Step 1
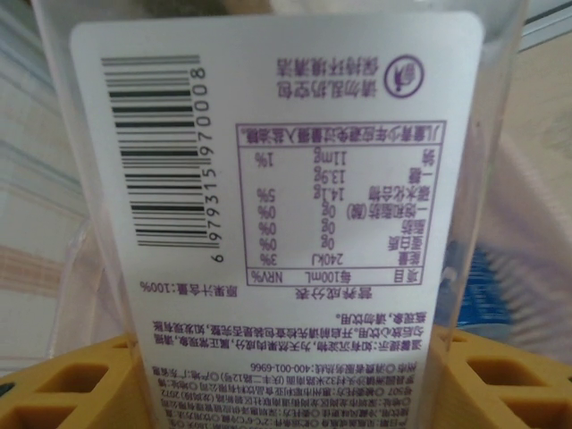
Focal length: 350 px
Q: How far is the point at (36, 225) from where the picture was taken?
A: 33.0 cm.
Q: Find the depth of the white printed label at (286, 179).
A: 5.2 cm.
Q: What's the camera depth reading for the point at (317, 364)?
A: 6.2 cm.
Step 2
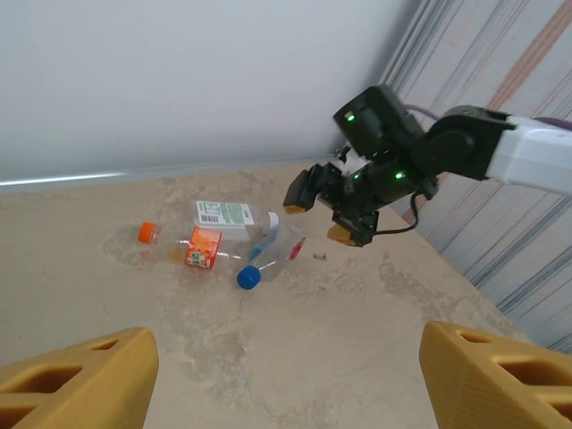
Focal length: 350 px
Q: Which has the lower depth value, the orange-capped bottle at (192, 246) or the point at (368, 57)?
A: The orange-capped bottle at (192, 246).
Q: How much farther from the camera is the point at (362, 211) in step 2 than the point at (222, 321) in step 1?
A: 38.3 cm.
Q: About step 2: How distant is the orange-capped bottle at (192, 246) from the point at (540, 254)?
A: 69.3 cm.
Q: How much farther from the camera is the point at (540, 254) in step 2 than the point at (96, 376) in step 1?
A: 63.9 cm.
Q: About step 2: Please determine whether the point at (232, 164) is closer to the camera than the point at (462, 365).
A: No.
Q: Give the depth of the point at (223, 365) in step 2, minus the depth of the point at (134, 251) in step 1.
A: 37.7 cm.
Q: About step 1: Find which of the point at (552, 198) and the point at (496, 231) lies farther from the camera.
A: The point at (552, 198).
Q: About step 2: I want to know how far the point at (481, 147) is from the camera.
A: 32.8 cm.
